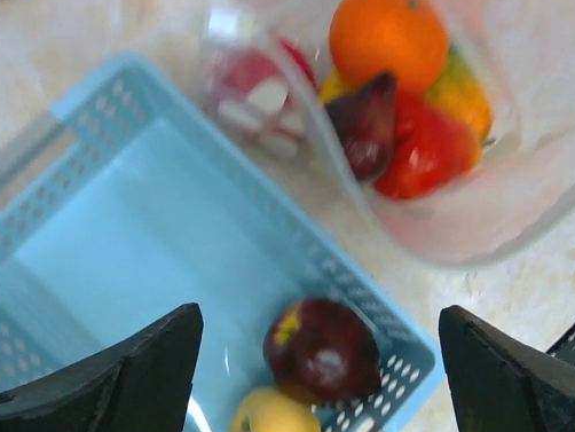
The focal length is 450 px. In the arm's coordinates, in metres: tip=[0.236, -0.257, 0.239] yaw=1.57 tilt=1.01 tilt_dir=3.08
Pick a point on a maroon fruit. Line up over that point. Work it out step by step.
Maroon fruit: at (368, 119)
Spot straight below the gripper: (301, 318)
Error right in the image ≈ 0.031 m
Error up in the image ≈ 0.105 m
Image right, in the arm's axes = (cos(yaw), sin(yaw)) = (cos(1.57), sin(1.57)) = (0.001, 1.000)
Image up, in the arm's axes = (-sin(yaw), cos(yaw)) = (-1.000, 0.001)
Move = error right × image right + error up × image up = 0.031 × (0.001, 1.000) + 0.105 × (-1.000, 0.001) = (-0.105, 0.031) m
Target = tip + move = (0.236, -0.257) + (-0.105, 0.031) = (0.131, -0.226) m
Distance to move = √((-0.105)² + 0.031²) = 0.109 m
Lined up to begin with (within 0.02 m)? 0.109 ≥ 0.02, so no
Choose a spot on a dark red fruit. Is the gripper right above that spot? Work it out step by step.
Dark red fruit: at (321, 350)
Spot straight below the gripper: (301, 318)
Error right in the image ≈ 0.013 m
Error up in the image ≈ -0.021 m
Image right, in the arm's axes = (cos(yaw), sin(yaw)) = (cos(1.57), sin(1.57)) = (0.001, 1.000)
Image up, in the arm's axes = (-sin(yaw), cos(yaw)) = (-1.000, 0.001)
Move = error right × image right + error up × image up = 0.013 × (0.001, 1.000) + (-0.021) × (-1.000, 0.001) = (0.021, 0.013) m
Target = tip + move = (0.236, -0.257) + (0.021, 0.013) = (0.257, -0.244) m
Distance to move = √(0.021² + 0.013²) = 0.025 m
Lined up (within 0.02 m)? 0.025 ≥ 0.02, so no
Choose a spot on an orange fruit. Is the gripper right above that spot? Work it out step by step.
Orange fruit: at (387, 36)
Spot straight below the gripper: (301, 318)
Error right in the image ≈ 0.047 m
Error up in the image ≈ 0.166 m
Image right, in the arm's axes = (cos(yaw), sin(yaw)) = (cos(1.57), sin(1.57)) = (0.001, 1.000)
Image up, in the arm's axes = (-sin(yaw), cos(yaw)) = (-1.000, 0.001)
Move = error right × image right + error up × image up = 0.047 × (0.001, 1.000) + 0.166 × (-1.000, 0.001) = (-0.166, 0.047) m
Target = tip + move = (0.236, -0.257) + (-0.166, 0.047) = (0.070, -0.210) m
Distance to move = √((-0.166)² + 0.047²) = 0.173 m
Lined up (within 0.02 m)? 0.173 ≥ 0.02, so no
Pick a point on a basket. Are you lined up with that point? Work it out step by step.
Basket: at (118, 236)
Spot straight below the gripper: (301, 318)
Error right in the image ≈ -0.144 m
Error up in the image ≈ 0.063 m
Image right, in the arm's axes = (cos(yaw), sin(yaw)) = (cos(1.57), sin(1.57)) = (0.001, 1.000)
Image up, in the arm's axes = (-sin(yaw), cos(yaw)) = (-1.000, 0.001)
Move = error right × image right + error up × image up = -0.144 × (0.001, 1.000) + 0.063 × (-1.000, 0.001) = (-0.063, -0.144) m
Target = tip + move = (0.236, -0.257) + (-0.063, -0.144) = (0.173, -0.401) m
Distance to move = √((-0.063)² + (-0.144)²) = 0.157 m
Lined up (within 0.02 m)? 0.157 ≥ 0.02, so no
